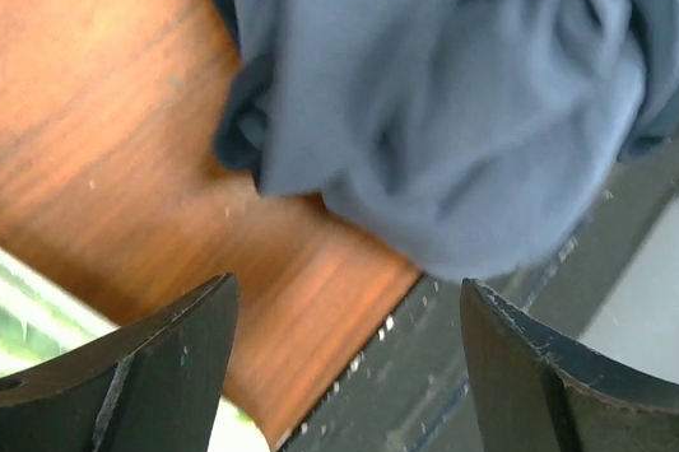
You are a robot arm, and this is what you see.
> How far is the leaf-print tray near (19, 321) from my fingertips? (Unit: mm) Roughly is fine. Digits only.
113
